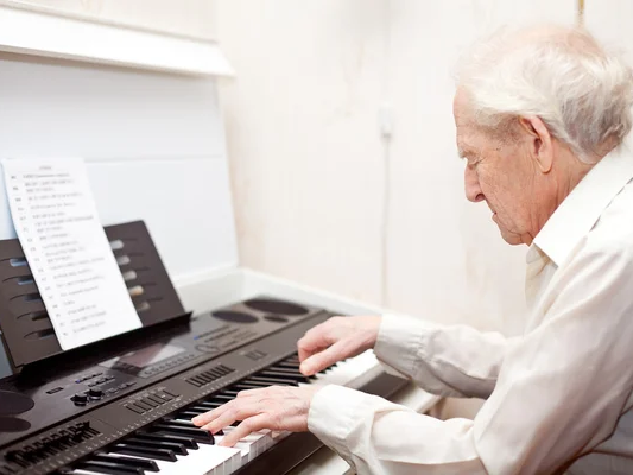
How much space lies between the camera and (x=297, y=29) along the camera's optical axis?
1.65 m

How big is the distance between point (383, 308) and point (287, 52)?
0.77 m

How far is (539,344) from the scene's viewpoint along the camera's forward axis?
2.53 feet

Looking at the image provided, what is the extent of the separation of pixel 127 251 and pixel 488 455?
0.84m

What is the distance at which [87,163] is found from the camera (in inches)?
49.2

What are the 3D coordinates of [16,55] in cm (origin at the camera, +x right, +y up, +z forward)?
(-57, 35, 112)

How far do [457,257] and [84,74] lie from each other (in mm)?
953

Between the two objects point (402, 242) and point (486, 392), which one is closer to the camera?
point (486, 392)

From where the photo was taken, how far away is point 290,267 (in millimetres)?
1801

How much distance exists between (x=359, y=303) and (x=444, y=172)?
38 cm

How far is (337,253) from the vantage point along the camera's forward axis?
5.53ft

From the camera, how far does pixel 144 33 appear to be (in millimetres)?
1337

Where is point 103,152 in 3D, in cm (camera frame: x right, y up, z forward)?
(-46, 19, 129)

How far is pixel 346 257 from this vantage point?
1668 millimetres

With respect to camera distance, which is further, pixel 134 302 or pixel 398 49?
pixel 398 49

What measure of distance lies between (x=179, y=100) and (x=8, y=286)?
65 cm

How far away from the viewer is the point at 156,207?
1.41m

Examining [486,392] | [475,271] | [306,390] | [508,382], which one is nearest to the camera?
[508,382]

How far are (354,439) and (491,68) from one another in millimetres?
587

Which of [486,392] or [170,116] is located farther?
[170,116]

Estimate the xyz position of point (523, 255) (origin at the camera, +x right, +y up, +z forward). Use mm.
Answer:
(477, -43, 1368)

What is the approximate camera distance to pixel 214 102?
1.56m

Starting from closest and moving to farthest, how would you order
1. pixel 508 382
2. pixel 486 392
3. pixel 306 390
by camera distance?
pixel 508 382
pixel 306 390
pixel 486 392
